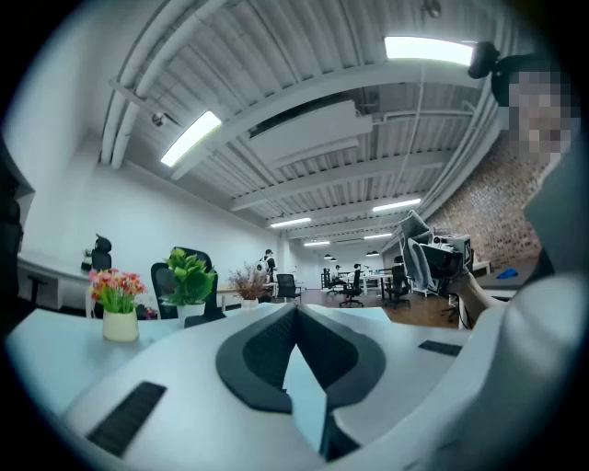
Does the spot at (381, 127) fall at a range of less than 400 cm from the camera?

yes

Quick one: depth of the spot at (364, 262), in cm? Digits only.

546.9

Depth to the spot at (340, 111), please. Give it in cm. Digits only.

148.4

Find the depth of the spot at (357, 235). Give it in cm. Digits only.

581.4

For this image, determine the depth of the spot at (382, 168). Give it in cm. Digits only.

268.2

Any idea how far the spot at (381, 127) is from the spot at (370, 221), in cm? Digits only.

416.8

